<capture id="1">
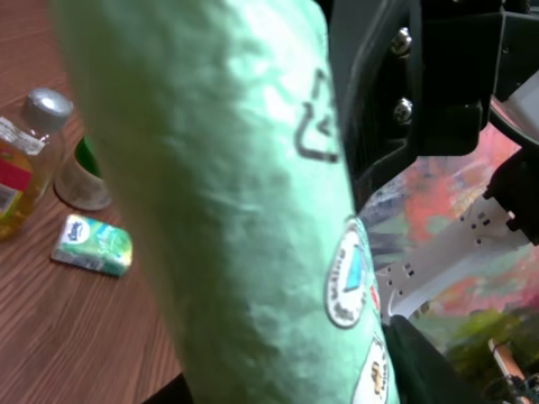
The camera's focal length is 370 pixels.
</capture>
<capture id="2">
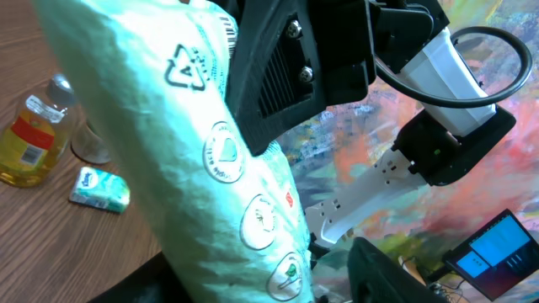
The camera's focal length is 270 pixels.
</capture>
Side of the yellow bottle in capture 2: left.
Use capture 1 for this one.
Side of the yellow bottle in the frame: left.
